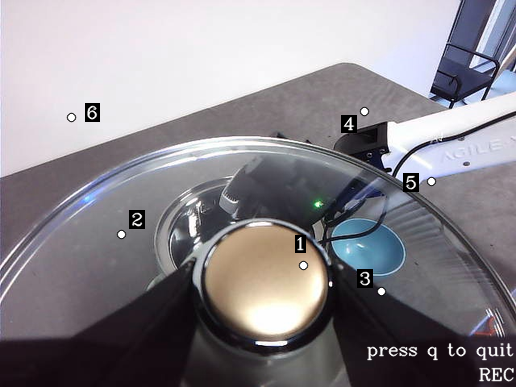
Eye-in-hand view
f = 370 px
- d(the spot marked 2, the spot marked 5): 75 cm
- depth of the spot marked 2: 19 cm
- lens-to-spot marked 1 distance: 11 cm
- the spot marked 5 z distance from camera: 80 cm
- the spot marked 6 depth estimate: 81 cm
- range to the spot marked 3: 10 cm
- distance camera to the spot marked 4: 101 cm
